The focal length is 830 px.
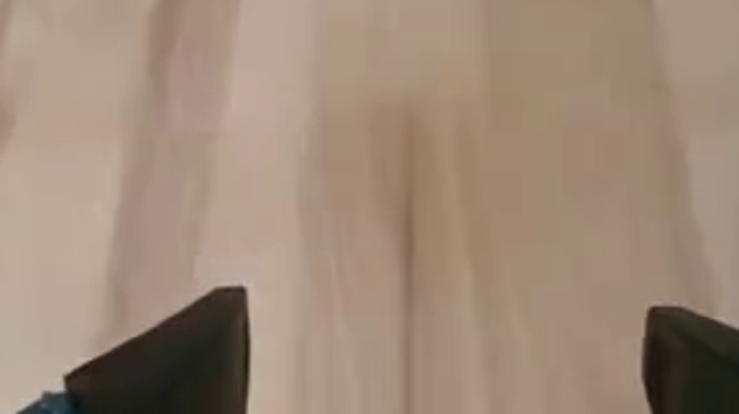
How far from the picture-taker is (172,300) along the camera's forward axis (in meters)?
0.19

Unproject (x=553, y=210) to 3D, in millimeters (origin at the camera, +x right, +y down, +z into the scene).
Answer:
(44, 1, 198)

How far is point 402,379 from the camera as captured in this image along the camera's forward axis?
0.591 feet

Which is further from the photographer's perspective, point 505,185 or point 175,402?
point 505,185

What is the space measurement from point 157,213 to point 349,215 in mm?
47

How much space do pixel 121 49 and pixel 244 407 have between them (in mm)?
156

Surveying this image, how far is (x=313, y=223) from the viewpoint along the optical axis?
0.20 meters

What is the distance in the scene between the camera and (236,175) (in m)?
0.21

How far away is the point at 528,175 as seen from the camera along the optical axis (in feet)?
0.67

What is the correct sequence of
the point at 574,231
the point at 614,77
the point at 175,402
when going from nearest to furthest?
1. the point at 175,402
2. the point at 574,231
3. the point at 614,77

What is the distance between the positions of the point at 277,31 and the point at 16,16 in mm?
78

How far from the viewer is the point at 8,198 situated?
0.21 meters

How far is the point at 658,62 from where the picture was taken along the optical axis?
21.8cm

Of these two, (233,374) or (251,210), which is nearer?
(233,374)

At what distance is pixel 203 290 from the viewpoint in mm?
193

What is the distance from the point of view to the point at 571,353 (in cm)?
18.1

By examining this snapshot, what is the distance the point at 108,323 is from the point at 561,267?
0.344 ft

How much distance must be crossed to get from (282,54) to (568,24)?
0.08 metres

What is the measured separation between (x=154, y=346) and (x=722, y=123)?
0.17 m

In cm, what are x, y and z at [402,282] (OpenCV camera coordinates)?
(0.8, 1.7, 19.2)

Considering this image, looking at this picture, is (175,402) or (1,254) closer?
(175,402)

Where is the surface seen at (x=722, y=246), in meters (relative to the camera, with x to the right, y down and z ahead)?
(0.081, 0.009, 0.191)

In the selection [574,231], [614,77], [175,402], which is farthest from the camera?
[614,77]
